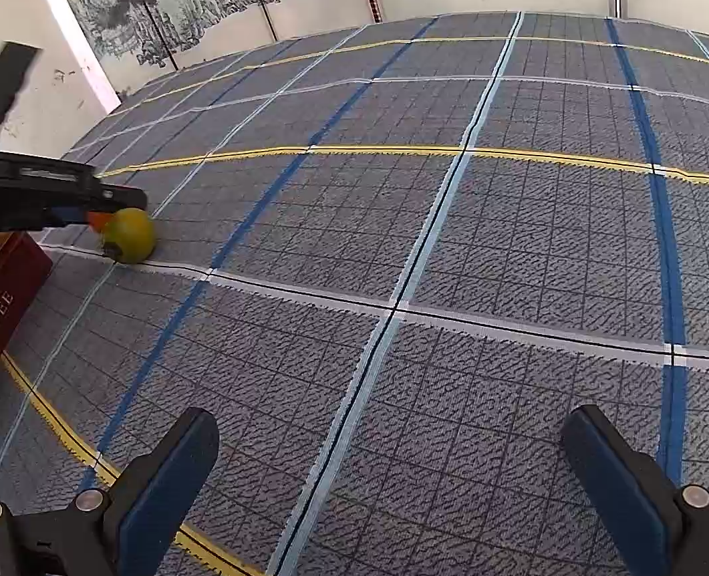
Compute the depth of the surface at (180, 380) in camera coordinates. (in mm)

166 millimetres.

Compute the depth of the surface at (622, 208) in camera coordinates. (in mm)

154 millimetres.

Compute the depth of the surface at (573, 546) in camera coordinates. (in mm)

85 millimetres.

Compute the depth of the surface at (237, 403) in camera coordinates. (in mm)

150 millimetres.

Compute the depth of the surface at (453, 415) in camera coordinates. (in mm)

123 millimetres.

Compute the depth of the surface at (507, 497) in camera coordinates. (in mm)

101 millimetres.

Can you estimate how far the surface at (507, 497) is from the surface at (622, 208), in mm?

134 millimetres.

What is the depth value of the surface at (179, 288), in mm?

207 millimetres.

